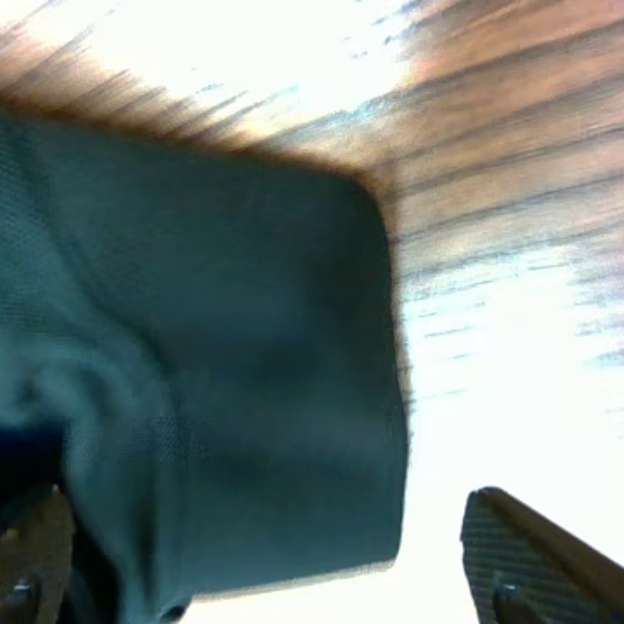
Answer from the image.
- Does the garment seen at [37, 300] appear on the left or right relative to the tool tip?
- left
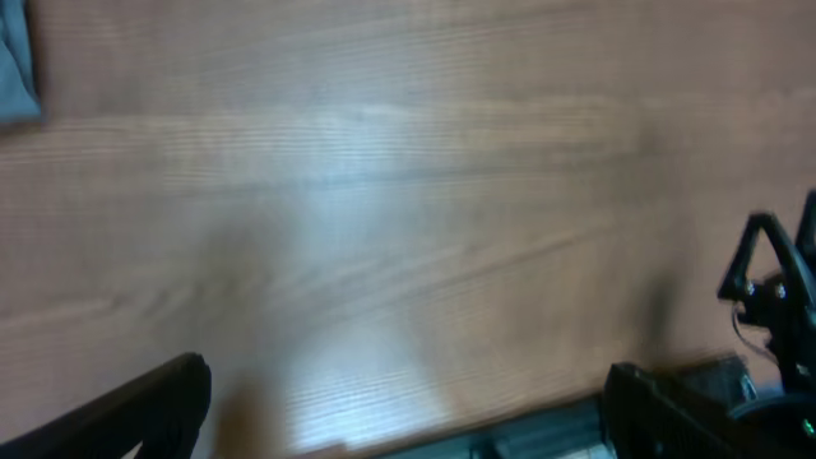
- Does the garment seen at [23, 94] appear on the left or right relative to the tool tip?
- left
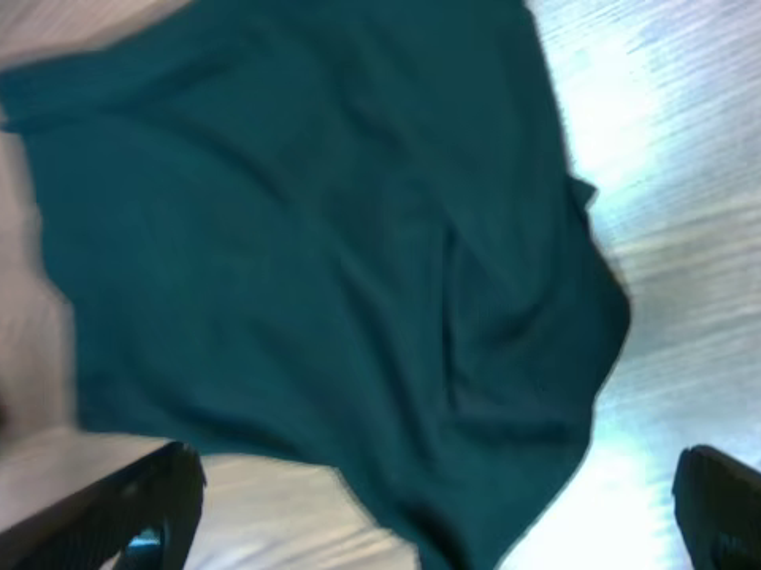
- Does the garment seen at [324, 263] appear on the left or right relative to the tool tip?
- left
